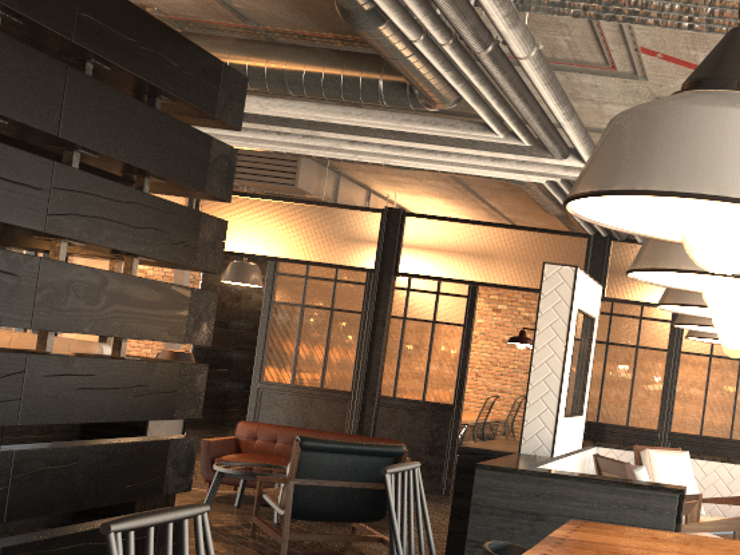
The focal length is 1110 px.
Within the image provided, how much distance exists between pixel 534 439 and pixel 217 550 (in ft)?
6.91

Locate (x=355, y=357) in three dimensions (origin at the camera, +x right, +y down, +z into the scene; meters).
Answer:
(-0.13, 0.83, 12.11)

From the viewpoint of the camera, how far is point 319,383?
1222cm

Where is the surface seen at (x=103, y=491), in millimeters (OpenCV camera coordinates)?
(-1154, 987, 5607)

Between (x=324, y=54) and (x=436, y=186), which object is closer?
(x=324, y=54)

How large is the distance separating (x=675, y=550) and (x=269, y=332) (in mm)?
8830

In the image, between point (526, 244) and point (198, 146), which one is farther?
point (526, 244)

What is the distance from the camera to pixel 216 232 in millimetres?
6362

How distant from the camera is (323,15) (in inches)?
249

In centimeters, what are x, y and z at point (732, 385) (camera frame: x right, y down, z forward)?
(358, 107, 1084)

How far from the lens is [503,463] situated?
647cm

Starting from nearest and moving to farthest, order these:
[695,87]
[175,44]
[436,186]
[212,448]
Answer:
[695,87] → [175,44] → [212,448] → [436,186]

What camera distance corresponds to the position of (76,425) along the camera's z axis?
17.9 ft

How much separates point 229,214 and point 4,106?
6787mm

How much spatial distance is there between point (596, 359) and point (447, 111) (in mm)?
4188

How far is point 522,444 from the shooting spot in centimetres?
739

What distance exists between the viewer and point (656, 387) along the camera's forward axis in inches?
437

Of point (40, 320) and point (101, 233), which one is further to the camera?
point (101, 233)

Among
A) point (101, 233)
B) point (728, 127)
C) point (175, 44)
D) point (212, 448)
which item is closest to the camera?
point (728, 127)

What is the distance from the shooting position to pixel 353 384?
475 inches

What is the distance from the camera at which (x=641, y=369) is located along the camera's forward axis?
1116 centimetres

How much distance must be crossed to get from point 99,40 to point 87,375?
4.65 ft

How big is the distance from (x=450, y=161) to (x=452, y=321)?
4.34m
